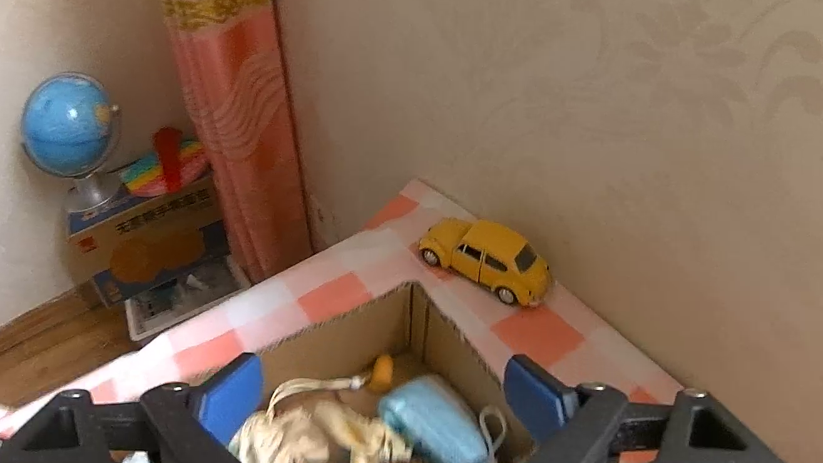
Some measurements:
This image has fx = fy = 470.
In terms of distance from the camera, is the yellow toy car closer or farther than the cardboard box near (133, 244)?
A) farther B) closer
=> B) closer
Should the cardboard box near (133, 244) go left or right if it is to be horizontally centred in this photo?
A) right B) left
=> A) right
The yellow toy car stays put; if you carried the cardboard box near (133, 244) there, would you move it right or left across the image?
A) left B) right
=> B) right
